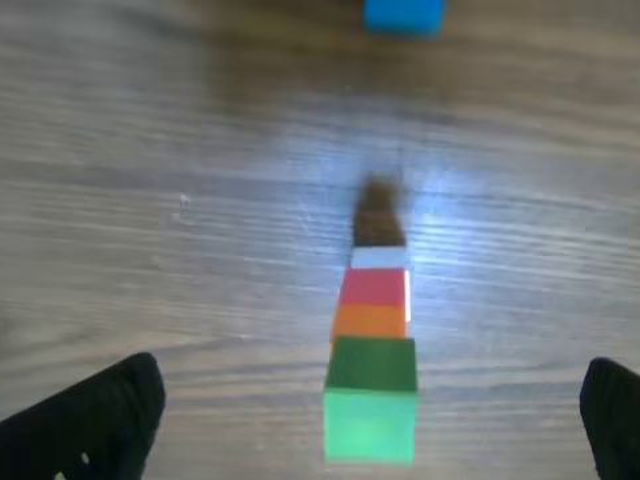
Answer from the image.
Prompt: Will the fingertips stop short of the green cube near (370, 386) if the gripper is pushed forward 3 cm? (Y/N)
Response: N

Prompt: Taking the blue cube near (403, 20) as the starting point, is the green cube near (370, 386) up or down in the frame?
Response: down

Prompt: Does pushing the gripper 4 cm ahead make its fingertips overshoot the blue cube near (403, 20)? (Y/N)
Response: N

